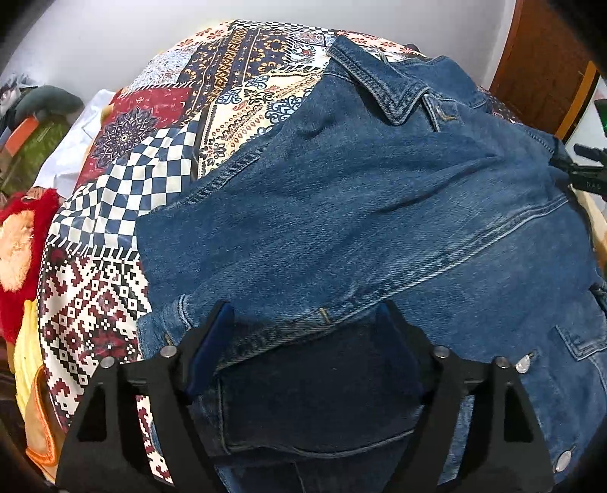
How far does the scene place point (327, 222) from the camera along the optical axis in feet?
0.410

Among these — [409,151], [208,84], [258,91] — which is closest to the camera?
[409,151]

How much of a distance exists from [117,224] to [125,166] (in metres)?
0.064

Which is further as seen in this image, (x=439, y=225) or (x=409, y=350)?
(x=439, y=225)

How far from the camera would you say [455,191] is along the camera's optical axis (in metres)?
0.122

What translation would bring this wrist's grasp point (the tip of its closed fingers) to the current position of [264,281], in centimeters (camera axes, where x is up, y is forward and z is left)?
(1.6, -1.6, 2.0)

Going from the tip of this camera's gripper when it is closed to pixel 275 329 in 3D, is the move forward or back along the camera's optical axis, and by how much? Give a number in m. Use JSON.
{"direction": "back", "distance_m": 0.025}

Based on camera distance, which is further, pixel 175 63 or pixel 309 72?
pixel 175 63

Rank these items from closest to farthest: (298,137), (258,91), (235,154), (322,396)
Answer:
(322,396) < (298,137) < (235,154) < (258,91)

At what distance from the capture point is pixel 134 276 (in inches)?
6.37

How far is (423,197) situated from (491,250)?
55 millimetres

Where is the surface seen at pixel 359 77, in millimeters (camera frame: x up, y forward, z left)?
(129, 143, -42)

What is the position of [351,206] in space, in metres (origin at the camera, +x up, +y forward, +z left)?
(0.021, 0.127, -0.026)

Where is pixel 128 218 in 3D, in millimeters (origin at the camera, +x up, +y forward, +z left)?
(23, 167, 159)

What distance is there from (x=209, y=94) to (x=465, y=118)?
12.74 inches

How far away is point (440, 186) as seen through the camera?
124 millimetres

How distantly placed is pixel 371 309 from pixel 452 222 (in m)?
0.068

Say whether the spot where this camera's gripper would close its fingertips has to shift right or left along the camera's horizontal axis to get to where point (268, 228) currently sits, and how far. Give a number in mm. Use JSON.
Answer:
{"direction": "left", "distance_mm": 20}

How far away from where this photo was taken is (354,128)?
0.490 feet

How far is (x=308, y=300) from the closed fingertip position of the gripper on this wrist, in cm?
2.4

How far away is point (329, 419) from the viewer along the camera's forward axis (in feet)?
0.294

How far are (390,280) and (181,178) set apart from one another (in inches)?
7.29

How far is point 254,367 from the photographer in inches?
4.03

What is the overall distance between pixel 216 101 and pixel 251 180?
13.1 cm

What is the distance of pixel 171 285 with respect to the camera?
13.5 centimetres

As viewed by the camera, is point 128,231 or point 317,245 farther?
point 128,231

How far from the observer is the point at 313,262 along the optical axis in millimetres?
116
